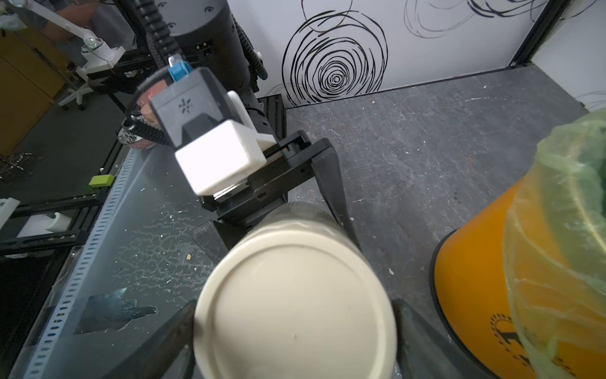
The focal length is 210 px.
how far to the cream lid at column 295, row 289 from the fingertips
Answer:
~0.8 in.
